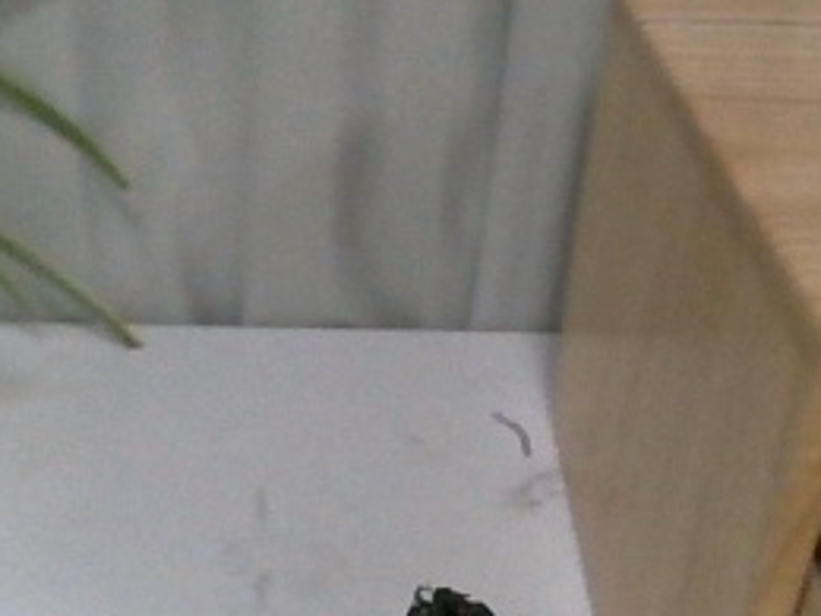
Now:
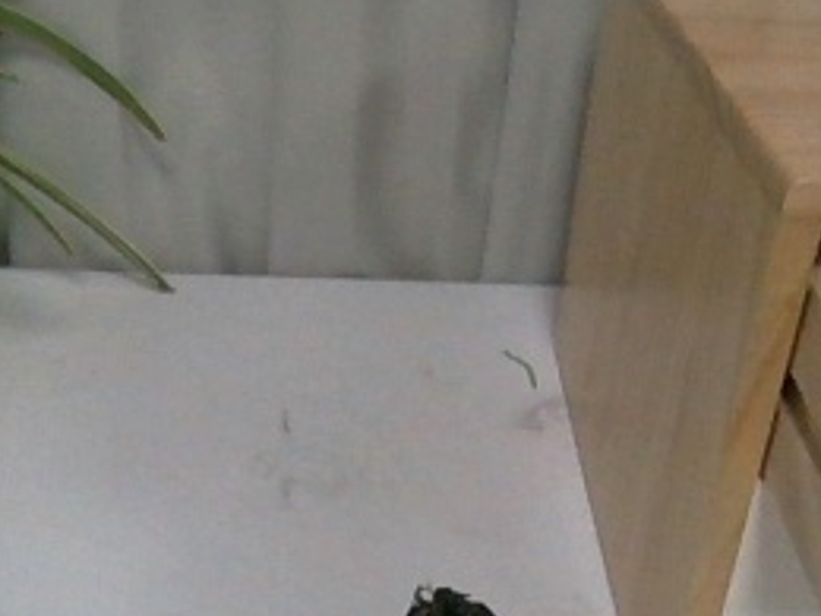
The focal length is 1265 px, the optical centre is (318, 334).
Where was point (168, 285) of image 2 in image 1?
[136, 340]
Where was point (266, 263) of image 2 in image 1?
[242, 313]
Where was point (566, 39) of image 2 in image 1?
[560, 82]
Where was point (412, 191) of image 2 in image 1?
[395, 237]
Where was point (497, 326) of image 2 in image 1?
[488, 384]
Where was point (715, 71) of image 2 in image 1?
[733, 170]
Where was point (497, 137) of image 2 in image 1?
[486, 182]
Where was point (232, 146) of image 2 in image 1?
[201, 193]
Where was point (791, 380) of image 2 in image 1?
out of view
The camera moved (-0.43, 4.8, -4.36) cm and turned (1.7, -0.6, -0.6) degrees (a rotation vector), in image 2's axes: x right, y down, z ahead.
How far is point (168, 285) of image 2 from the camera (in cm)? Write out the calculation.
Match in image 1: (136, 340)
Lens distortion: small
Without the rotation = (136, 340) rotated by (-1.7, 0.6, 0.6) degrees = (149, 376)
Parallax in y = 376 - 285 = 91 px
Pixels from centre = 376 - 334 = 42 px
Depth = (focal length · move down - pixels from centre · move ahead) / parallax = (1265 · 4.8 - 42 · (-4.36)) / 91 = (6072 - (-183.12)) / 91 = 6255.12 / 91 = 68.7 cm
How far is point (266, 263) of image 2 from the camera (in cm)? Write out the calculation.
Match in image 1: (242, 313)
Lens distortion: small
Without the rotation = (242, 313) rotated by (-1.7, 0.6, 0.6) degrees = (255, 350)
Parallax in y = 350 - 263 = 87 px
Pixels from centre = 350 - 334 = 16 px
Depth = (focal length · move down - pixels from centre · move ahead) / parallax = (1265 · 4.8 - 16 · (-4.36)) / 87 = (6072 - (-69.76)) / 87 = 6141.76 / 87 = 70.6 cm
